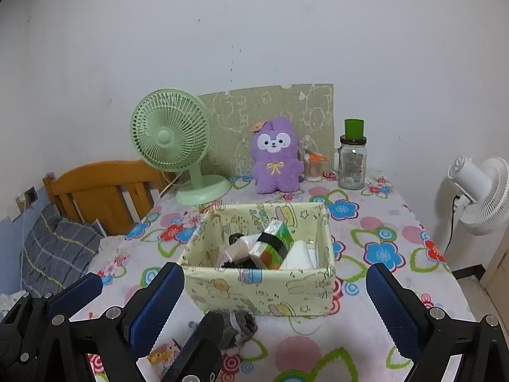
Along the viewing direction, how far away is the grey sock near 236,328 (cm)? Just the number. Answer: 24.3
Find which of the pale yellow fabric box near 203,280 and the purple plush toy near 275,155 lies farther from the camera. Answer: purple plush toy
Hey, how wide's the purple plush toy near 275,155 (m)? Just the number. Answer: 0.137
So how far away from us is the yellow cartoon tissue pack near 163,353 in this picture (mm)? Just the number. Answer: 231
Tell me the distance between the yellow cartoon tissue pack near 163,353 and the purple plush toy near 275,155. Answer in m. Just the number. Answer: 0.515
